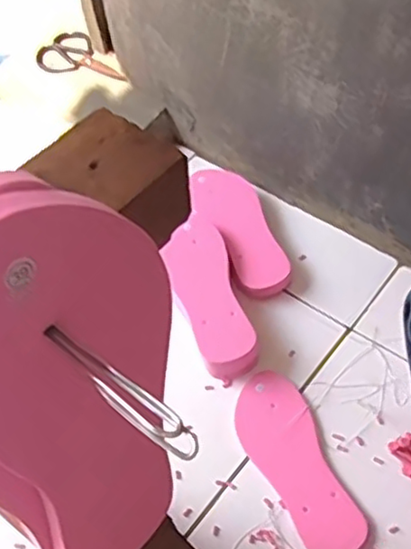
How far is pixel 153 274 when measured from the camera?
26.5 centimetres

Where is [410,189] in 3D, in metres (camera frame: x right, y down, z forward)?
(0.262, -0.108, 0.822)

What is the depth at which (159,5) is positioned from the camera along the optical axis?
919mm

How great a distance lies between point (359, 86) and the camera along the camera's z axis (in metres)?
0.77

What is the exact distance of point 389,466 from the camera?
742 mm

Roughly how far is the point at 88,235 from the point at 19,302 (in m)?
0.03

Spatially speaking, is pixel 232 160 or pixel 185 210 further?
pixel 232 160

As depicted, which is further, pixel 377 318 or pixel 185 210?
pixel 377 318

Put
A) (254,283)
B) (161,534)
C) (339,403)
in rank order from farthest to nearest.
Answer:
(254,283), (339,403), (161,534)

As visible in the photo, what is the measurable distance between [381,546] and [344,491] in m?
0.07

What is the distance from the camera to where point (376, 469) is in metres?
0.74

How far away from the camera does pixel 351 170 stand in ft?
2.86

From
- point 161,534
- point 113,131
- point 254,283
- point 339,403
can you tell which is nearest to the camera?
point 113,131

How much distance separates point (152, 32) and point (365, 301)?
0.49m

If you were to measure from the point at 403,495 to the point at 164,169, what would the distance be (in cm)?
58.4

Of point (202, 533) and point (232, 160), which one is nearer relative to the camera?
point (202, 533)

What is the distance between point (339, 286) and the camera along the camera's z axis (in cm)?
91.0

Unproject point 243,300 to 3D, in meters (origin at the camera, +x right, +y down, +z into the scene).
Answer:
(0.054, 0.036, 0.900)

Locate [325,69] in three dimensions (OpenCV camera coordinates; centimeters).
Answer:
(14.6, -24.6, 79.5)

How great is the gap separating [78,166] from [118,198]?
1.01 inches

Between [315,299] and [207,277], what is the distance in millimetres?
156

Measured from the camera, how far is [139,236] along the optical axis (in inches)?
9.82

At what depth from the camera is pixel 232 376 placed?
83.9cm
